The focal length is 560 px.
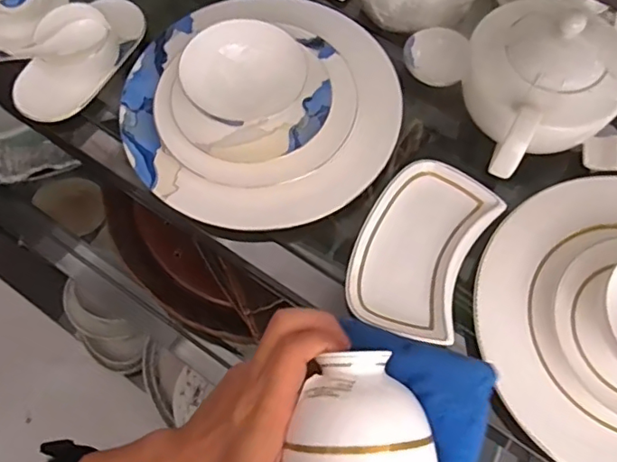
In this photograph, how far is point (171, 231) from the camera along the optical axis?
0.855m

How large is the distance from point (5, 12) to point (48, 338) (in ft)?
3.721

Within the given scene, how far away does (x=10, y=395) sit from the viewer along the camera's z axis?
4.819 feet

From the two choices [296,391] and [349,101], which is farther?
[349,101]

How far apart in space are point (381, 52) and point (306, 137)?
135 mm

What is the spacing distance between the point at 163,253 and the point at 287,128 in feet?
1.319

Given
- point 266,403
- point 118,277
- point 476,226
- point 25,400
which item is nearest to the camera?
point 266,403

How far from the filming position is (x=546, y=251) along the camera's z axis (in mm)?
484

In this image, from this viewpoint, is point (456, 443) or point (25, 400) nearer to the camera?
point (456, 443)

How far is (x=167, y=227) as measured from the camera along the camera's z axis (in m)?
0.858

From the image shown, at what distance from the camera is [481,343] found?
17.49 inches

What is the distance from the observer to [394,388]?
314mm

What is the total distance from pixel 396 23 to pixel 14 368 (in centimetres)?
137.6

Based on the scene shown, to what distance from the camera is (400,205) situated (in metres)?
0.506

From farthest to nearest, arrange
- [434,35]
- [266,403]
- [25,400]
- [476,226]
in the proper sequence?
[25,400], [434,35], [476,226], [266,403]

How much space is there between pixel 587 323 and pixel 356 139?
25.0 centimetres

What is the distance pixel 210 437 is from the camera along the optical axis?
323 millimetres

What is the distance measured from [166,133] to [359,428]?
0.330 meters

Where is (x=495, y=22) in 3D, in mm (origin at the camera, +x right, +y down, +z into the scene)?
(166, -185, 500)

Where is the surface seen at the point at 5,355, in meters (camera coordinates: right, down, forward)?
(-0.799, 0.328, 1.490)

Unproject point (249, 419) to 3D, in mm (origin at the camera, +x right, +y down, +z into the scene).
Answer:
(-32, 103, 308)

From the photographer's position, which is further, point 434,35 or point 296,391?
point 434,35

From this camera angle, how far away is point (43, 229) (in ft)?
4.405
